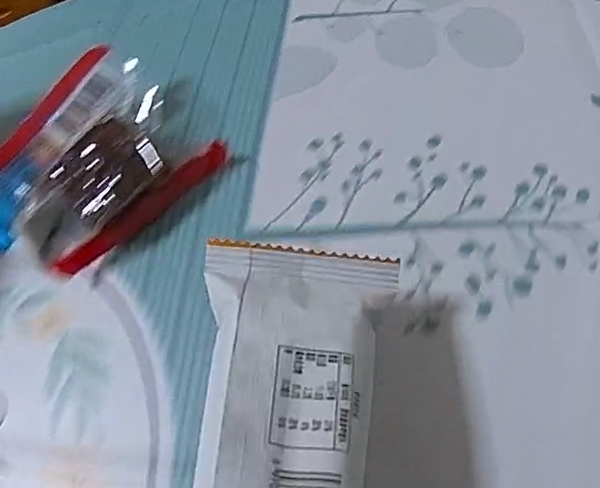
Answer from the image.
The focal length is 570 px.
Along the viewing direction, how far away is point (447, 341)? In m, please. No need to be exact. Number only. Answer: 0.17
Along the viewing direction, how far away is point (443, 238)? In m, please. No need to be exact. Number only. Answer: 0.19
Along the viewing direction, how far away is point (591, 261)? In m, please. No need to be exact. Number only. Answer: 0.17
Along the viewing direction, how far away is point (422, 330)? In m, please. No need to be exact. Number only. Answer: 0.17
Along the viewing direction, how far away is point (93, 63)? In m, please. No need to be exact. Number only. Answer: 0.24
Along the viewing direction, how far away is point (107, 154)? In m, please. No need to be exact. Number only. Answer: 0.21
